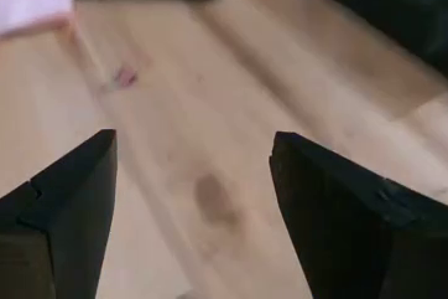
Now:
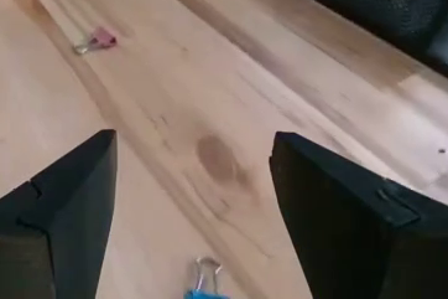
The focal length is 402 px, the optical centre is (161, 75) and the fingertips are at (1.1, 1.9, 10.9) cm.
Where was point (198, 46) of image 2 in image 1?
[213, 76]
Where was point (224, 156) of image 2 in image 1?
[220, 195]
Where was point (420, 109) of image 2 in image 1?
[430, 142]
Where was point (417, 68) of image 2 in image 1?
[440, 91]
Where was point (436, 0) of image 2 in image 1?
out of view
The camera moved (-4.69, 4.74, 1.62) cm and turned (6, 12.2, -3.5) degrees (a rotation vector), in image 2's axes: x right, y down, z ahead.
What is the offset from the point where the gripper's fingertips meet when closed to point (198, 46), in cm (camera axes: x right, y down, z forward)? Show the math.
Match in image 1: (213, 76)
Lens distortion: small
Without the rotation = (213, 76) rotated by (-6, -12.2, 3.5) degrees = (126, 119)
Shift in y = 119 - 46 = 73 px
Pixels from centre = 119 - 75 = 44 px
Depth = (focal length · move down - pixels from centre · move ahead) / shift = (402 · 4.74 - 44 · 1.62) / 73 = (1905.48 - 71.28) / 73 = 1834.2 / 73 = 25.1 cm
Right of the camera = (x - centre x) · depth / focal length = (198 - 161) · 25.1 / 402 = 2.3 cm
Down from the camera = (y - centre y) · depth / focal length = (46 - 75) · 25.1 / 402 = -1.8 cm
Offset = (right, down, depth) - fingertips = (2.3, -1.8, 25.1) - (1.1, 1.9, 10.9) = (1.2, -3.7, 14.2) cm
Between the fingers? no
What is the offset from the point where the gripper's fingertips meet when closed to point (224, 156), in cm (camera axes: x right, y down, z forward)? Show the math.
Match in image 1: (220, 195)
Lens distortion: small
Without the rotation = (220, 195) rotated by (-6, -12.2, 3.5) degrees = (126, 243)
Shift in x = 126 - 224 = -98 px
Pixels from centre = 126 - 161 = -35 px
Depth = (focal length · move right - pixels from centre · move ahead) / shift = (402 · (-4.69) - (-35) · 1.62) / (-98) = (-1885.38 - (-56.7)) / (-98) = -1828.68 / (-98) = 18.7 cm
Right of the camera = (x - centre x) · depth / focal length = (224 - 161) · 18.7 / 402 = 2.9 cm
Down from the camera = (y - centre y) · depth / focal length = (156 - 75) · 18.7 / 402 = 3.8 cm
Offset = (right, down, depth) - fingertips = (2.9, 3.8, 18.7) - (1.1, 1.9, 10.9) = (1.8, 1.9, 7.8) cm
Between the fingers? no
